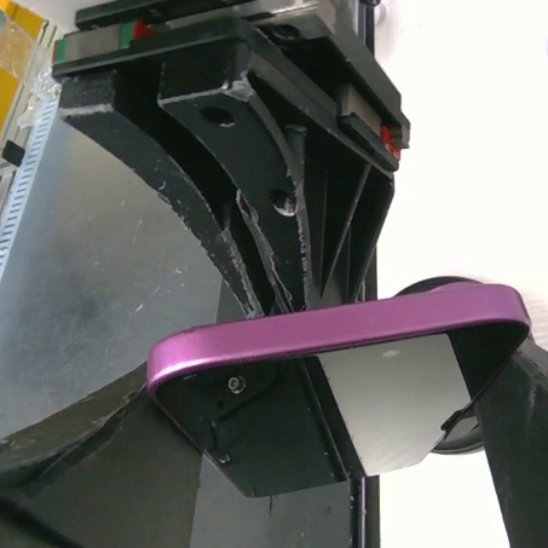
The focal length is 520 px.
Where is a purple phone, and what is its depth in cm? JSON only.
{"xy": [376, 357], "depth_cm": 10.5}
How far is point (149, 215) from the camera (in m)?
0.54
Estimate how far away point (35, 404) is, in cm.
49.8
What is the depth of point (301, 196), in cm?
15.1
